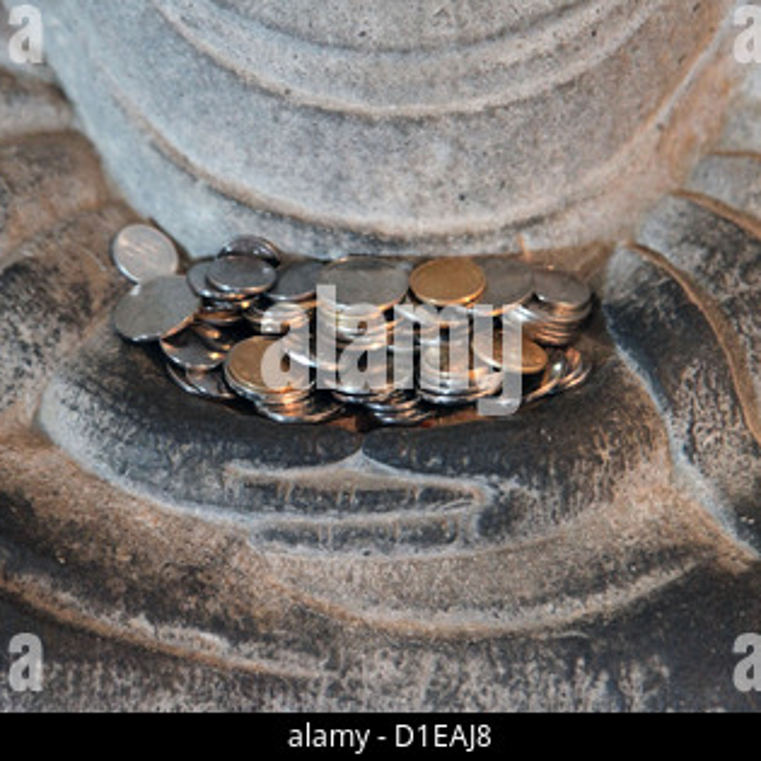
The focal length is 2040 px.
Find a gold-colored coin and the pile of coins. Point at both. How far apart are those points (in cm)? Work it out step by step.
Gold-colored coin: pixel (448, 283), depth ≈ 59.3 cm
Pile of coins: pixel (353, 332), depth ≈ 58.7 cm
Difference across the image ≈ 3.1 cm
Depth difference = 59.3 − 58.7 = 0.6 cm
Total distance = √(difference across the image² + depth difference²) = √(3.1² + 0.6²) = 3.2 cm
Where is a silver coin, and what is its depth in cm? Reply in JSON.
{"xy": [366, 283], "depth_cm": 59.3}
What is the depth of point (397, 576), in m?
0.55
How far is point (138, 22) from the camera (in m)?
0.59
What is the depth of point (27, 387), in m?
0.59
